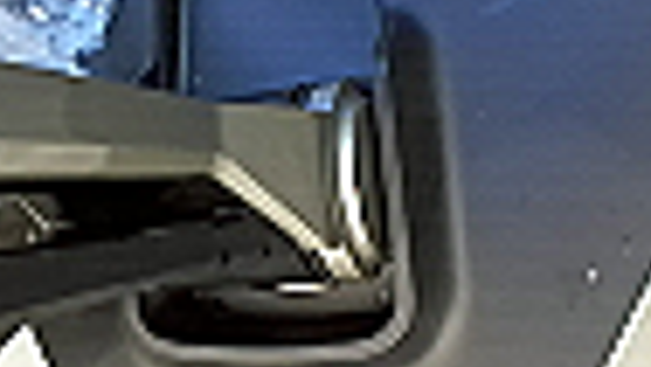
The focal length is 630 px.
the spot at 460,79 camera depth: 391 mm
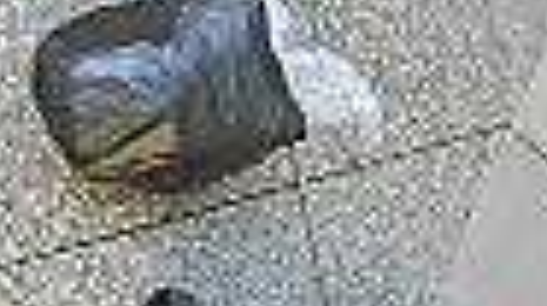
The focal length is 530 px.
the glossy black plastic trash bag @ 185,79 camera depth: 722 mm
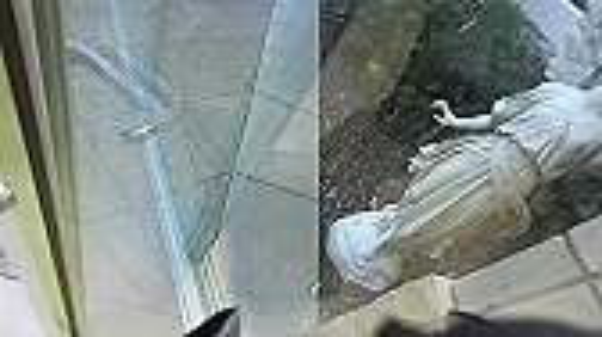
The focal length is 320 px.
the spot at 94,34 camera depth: 357 mm
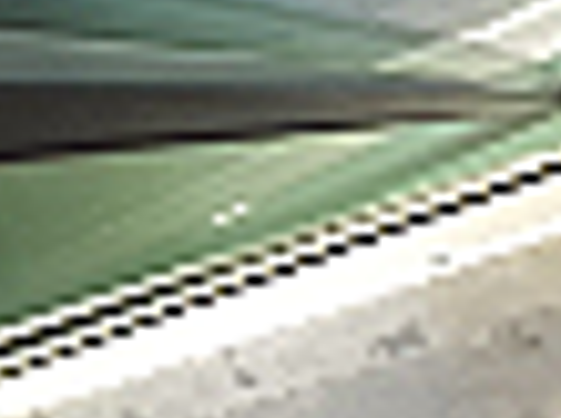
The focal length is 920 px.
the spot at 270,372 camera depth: 1076 mm
